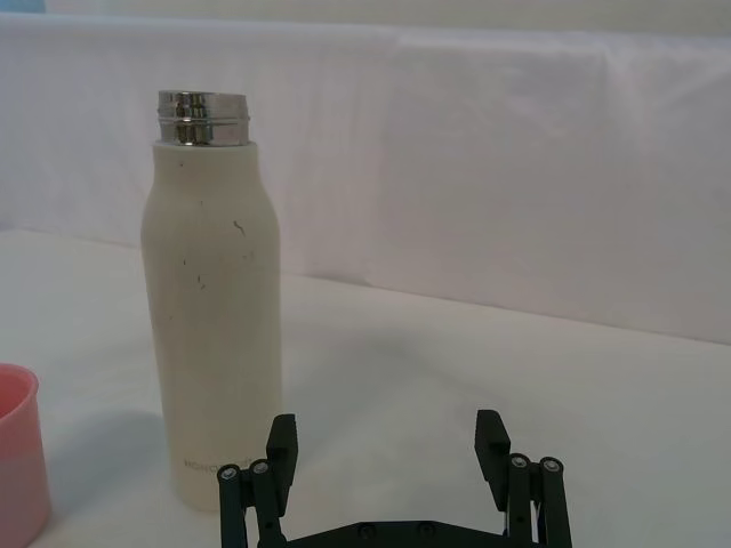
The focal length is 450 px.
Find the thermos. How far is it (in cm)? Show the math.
Position in the image: (214, 319)
Edges: (148, 302), (278, 297)
Span in pixels = √((278 − 148)² + (302 − 297)²) = 130 px
Real span ≈ 6.3 cm
Depth = focal length × real span ÷ span in pixels = 450 × 6.3 ÷ 130 = 21.8 cm
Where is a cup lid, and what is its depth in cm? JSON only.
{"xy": [19, 451], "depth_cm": 21.5}
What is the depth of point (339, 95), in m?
0.498
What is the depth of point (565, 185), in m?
0.475
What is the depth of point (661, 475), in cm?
30.4
